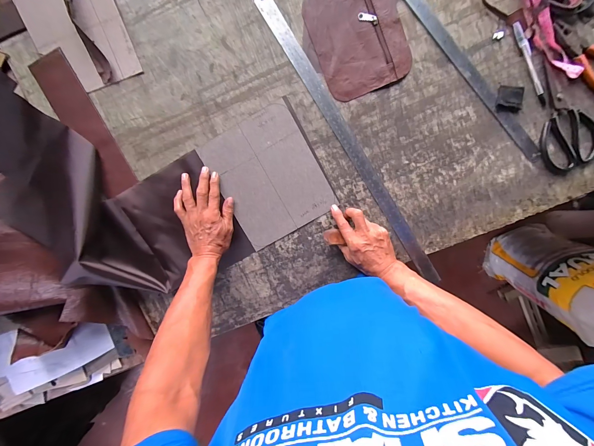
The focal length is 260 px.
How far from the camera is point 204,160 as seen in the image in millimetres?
496

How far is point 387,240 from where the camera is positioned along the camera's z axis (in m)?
0.471

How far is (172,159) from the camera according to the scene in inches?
19.53

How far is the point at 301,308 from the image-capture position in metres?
0.355

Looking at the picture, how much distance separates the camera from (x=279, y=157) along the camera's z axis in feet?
1.624

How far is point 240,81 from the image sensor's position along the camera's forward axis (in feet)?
1.574

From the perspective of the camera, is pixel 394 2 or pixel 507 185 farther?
pixel 507 185

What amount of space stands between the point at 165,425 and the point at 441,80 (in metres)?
0.653

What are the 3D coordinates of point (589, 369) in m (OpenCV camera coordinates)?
(0.288, 0.144, 0.255)

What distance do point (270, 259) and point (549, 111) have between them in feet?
1.959

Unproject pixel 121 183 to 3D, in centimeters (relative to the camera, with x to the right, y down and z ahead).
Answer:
(-35.0, -7.9, 51.7)

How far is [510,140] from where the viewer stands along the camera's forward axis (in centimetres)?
49.4

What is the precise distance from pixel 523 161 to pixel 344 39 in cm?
41.1

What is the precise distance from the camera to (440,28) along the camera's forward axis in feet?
1.527

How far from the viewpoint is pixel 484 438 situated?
174mm

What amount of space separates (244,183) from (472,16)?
513mm

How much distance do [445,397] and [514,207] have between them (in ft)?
1.532

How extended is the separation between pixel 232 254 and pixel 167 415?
28.6 cm

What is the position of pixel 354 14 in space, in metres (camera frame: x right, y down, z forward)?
(0.102, -0.371, 0.460)
